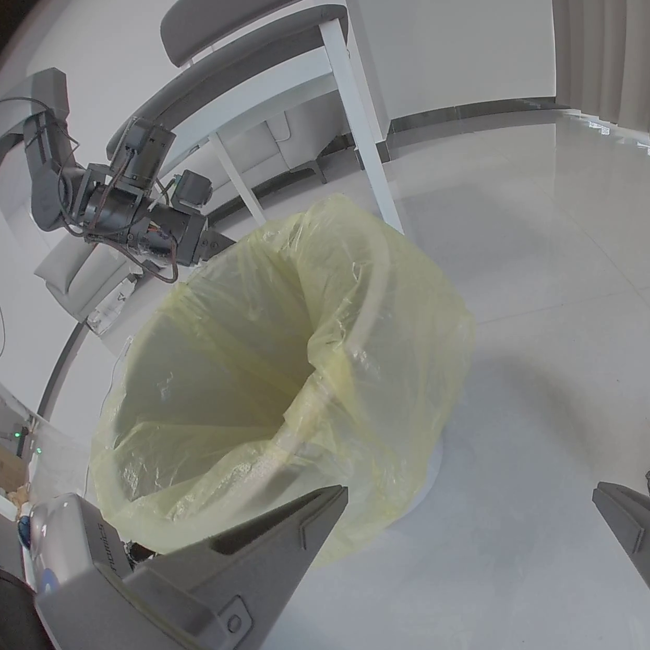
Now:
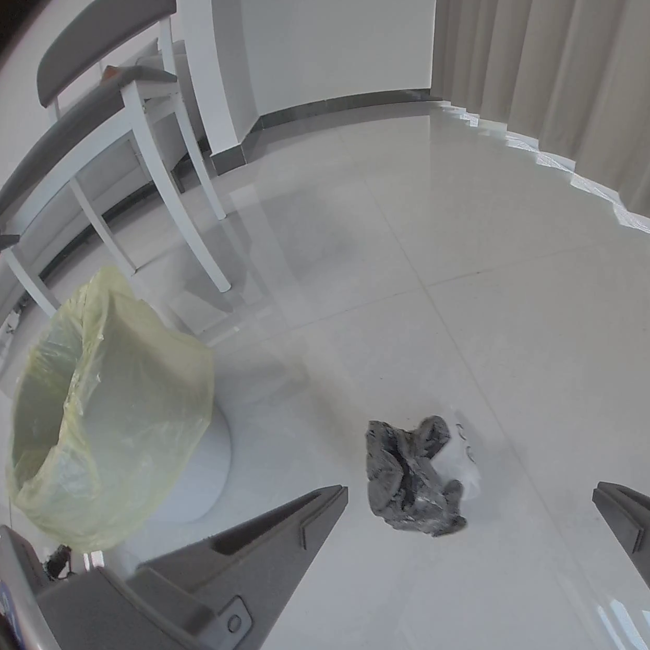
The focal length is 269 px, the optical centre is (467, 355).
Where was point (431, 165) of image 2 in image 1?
[587, 170]
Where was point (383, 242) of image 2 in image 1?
[576, 240]
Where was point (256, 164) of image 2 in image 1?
[396, 163]
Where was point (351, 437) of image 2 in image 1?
[593, 440]
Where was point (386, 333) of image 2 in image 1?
[611, 332]
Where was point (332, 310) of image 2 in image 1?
[544, 302]
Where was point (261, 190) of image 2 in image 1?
[416, 183]
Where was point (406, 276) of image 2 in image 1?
[614, 276]
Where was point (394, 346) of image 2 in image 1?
[623, 347]
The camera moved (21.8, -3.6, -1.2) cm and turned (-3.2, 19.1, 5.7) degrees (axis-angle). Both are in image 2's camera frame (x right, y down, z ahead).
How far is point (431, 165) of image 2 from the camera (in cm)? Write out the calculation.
Same point in image 1: (587, 170)
Lens distortion: too large to triangulate
Estimated depth ~ 86.1 cm
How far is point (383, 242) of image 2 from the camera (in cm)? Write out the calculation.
Same point in image 1: (576, 240)
Lens distortion: too large to triangulate
Estimated depth ~ 57.6 cm
